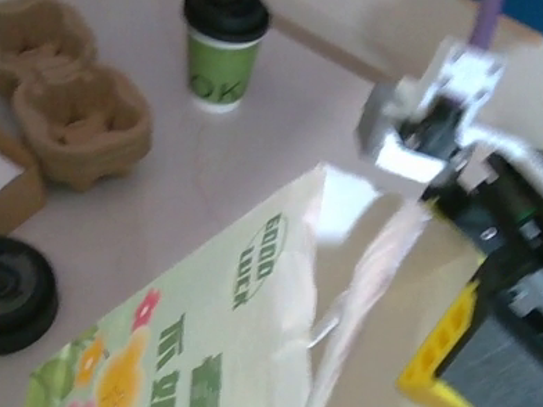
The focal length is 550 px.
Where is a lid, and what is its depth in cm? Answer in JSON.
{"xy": [222, 8], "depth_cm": 52.6}
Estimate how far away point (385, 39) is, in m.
0.727
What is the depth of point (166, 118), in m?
0.595
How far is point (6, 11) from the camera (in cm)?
52.5
